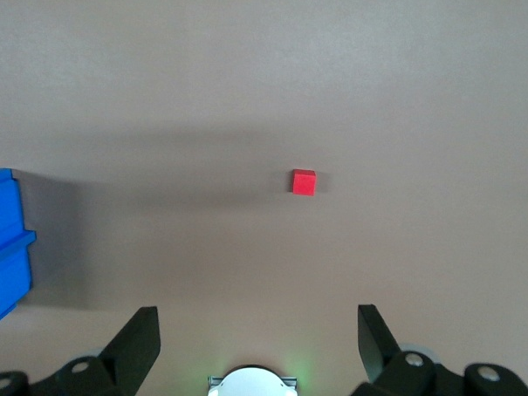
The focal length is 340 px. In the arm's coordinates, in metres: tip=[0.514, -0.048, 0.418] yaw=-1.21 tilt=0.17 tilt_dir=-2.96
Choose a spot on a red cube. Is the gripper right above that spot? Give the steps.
Red cube: pixel (303, 182)
Spot straight below the gripper: (279, 153)
Offset right in the image ~ 0.038 m
Offset up in the image ~ -0.043 m
Image right, in the arm's axes = (cos(yaw), sin(yaw)) = (cos(-1.21), sin(-1.21)) = (0.353, -0.936)
Image up, in the arm's axes = (-sin(yaw), cos(yaw)) = (0.936, 0.353)
Move = offset right * image right + offset up * image up = 0.038 * (0.353, -0.936) + (-0.043) * (0.936, 0.353) = (-0.027, -0.051) m
Goal = tip + move = (0.514, -0.048) + (-0.027, -0.051) = (0.487, -0.099) m
Length of the move = sqrt((-0.027)**2 + (-0.051)**2) = 0.058 m
Lined up (within 0.02 m)? 0.058 >= 0.02, so no
